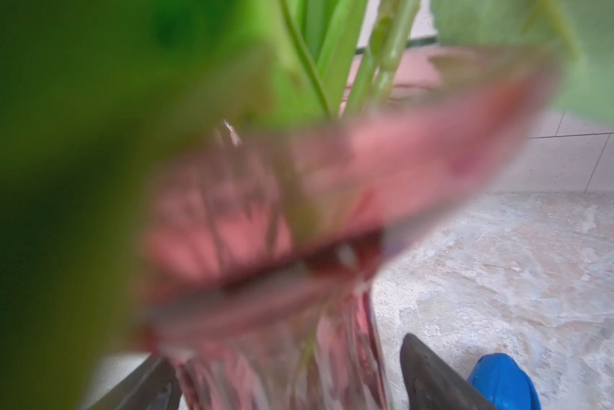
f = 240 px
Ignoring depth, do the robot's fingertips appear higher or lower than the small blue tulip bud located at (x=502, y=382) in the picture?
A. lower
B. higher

B

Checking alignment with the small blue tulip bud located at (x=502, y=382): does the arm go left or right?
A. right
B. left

A

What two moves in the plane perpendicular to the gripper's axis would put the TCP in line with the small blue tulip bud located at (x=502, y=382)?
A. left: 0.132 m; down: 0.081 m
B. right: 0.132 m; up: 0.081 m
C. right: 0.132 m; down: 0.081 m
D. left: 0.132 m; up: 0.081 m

C

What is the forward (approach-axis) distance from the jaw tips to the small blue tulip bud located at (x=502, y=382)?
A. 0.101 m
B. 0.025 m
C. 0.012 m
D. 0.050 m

B

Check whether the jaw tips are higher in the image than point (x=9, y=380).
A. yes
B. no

A

